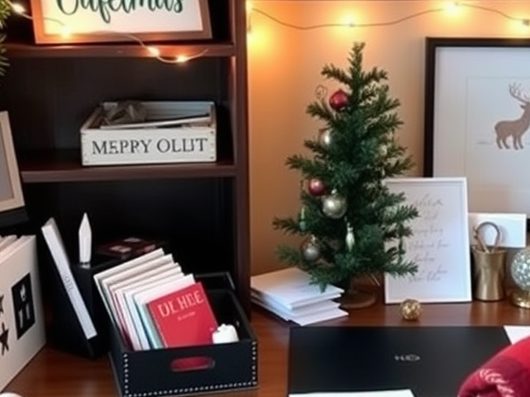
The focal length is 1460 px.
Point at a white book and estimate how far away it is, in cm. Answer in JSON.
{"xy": [3, 317], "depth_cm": 211.3}
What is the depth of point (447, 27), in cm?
252.4
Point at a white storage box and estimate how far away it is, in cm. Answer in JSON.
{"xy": [151, 136], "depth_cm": 227.1}
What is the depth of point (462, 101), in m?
2.54
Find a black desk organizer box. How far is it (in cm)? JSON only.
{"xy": [161, 362], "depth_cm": 207.0}
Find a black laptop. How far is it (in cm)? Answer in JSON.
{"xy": [391, 361], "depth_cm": 218.3}
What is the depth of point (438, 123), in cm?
254.2
